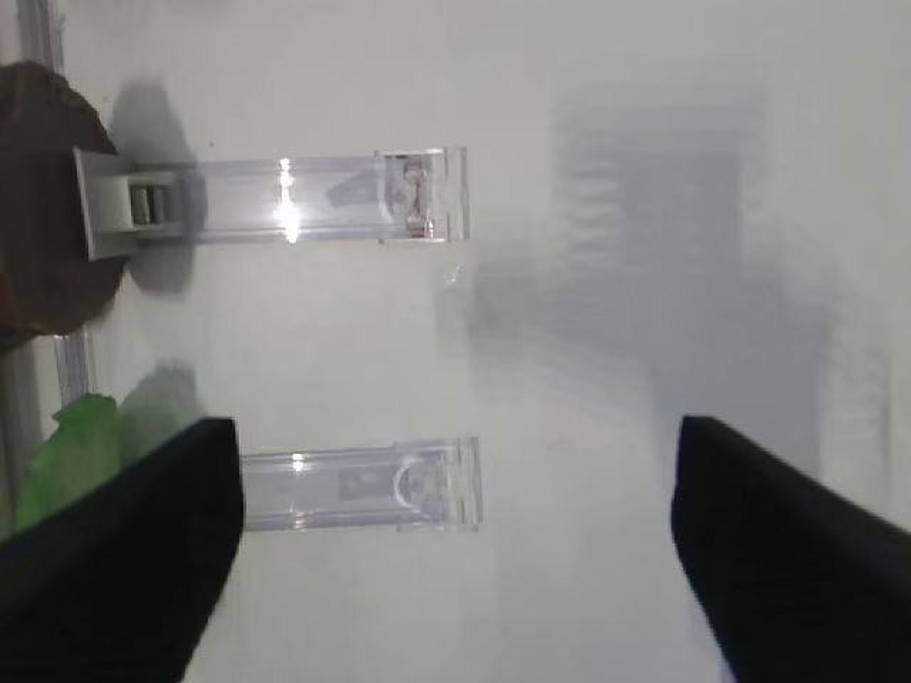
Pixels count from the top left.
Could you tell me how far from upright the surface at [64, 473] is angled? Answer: 3 degrees
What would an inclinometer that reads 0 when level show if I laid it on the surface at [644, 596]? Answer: 0 degrees
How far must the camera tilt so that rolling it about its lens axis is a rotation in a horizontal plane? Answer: 10 degrees
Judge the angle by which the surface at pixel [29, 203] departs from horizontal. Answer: 87 degrees
